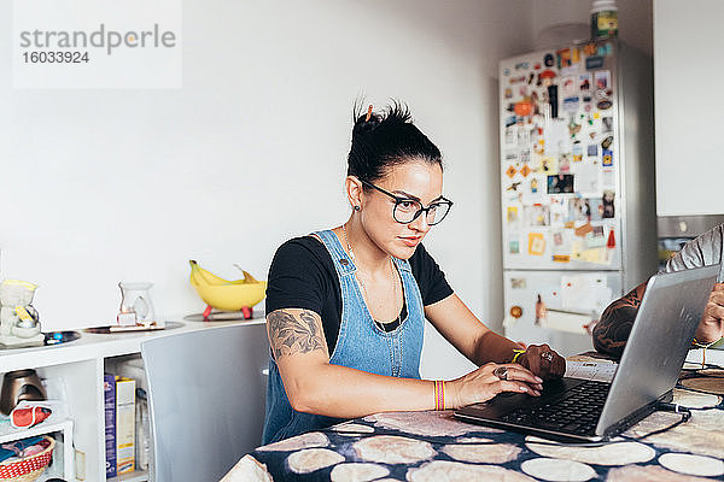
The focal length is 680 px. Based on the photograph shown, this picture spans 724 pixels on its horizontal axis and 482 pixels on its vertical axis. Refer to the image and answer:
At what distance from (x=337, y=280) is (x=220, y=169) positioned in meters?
1.32

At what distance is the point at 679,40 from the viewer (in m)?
2.90

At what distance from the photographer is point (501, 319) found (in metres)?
3.87

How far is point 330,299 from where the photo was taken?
140cm

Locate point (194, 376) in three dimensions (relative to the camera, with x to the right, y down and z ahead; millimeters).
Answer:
(-358, 291, 1458)

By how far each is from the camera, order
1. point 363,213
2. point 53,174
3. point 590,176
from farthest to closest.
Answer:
point 590,176 > point 53,174 > point 363,213

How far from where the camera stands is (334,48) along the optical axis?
3025 mm

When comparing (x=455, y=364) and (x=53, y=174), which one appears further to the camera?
(x=455, y=364)

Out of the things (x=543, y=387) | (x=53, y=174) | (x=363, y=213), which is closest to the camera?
(x=543, y=387)

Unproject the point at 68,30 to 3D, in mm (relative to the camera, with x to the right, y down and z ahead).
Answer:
(-980, -702, 2271)

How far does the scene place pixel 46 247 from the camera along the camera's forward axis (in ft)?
7.18

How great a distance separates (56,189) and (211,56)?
2.55ft

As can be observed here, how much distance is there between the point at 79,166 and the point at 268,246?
0.79 metres

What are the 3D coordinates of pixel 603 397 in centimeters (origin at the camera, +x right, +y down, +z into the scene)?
(40, 26, 112)

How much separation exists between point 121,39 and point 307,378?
170 centimetres

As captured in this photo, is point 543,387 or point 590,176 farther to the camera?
point 590,176

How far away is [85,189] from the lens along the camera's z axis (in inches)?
89.4

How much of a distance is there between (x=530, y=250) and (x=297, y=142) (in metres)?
1.33

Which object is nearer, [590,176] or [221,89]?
[221,89]

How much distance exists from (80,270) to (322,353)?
1.35m

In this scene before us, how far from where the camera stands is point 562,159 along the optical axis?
10.8ft

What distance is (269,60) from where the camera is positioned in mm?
2768

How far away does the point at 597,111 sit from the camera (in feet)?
10.5
